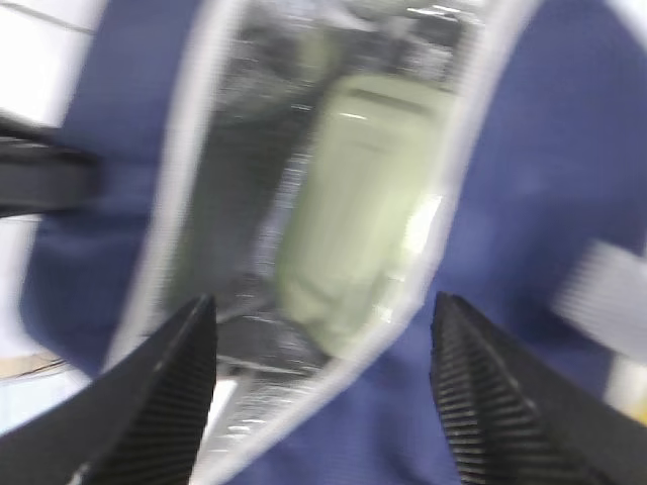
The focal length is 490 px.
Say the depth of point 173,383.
About 3.6 inches.
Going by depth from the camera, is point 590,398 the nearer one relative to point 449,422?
yes
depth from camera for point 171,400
3.5 inches, roughly.
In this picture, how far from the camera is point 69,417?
2.8 inches.
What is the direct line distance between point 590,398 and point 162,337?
roughly 2.9 inches
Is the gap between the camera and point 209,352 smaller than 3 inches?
no
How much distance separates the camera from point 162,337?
About 3.8 inches from the camera.
